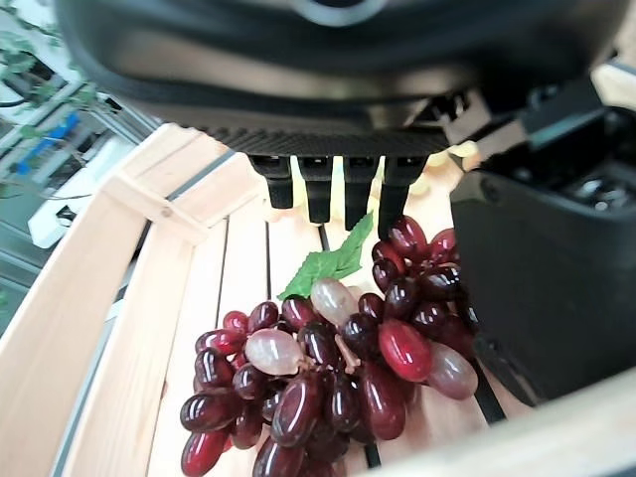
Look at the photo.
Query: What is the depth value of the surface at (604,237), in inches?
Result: 1.9 inches
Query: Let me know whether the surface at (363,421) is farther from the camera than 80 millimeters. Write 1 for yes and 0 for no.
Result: 1
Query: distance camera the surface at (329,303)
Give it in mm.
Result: 155 millimeters
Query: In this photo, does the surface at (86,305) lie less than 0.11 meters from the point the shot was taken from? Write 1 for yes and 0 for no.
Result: 0
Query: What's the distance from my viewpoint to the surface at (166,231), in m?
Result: 0.353 meters
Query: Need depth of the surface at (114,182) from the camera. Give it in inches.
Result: 13.0 inches
